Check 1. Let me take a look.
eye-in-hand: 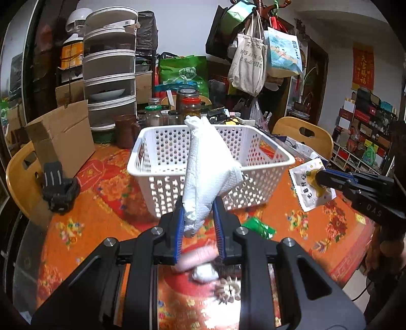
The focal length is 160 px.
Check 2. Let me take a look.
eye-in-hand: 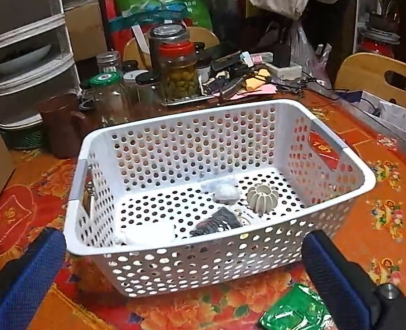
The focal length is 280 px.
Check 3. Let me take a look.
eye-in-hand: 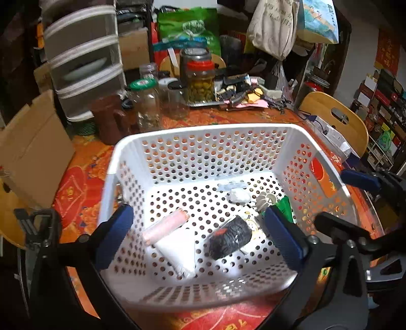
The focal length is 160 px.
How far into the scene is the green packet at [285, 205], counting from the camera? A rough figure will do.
Approx. 238 millimeters
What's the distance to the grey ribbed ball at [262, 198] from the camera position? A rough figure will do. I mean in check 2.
Approx. 393 millimeters
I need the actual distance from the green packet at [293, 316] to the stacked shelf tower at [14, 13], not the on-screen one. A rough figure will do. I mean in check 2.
Approx. 677 millimeters
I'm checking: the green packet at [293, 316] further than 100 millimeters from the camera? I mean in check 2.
Yes
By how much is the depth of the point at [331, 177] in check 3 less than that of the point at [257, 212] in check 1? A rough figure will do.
160 millimeters
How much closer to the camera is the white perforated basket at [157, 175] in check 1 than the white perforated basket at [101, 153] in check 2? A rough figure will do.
147 millimeters
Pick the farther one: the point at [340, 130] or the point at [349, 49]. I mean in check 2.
The point at [349, 49]
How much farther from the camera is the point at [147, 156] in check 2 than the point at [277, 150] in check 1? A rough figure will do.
96 millimeters
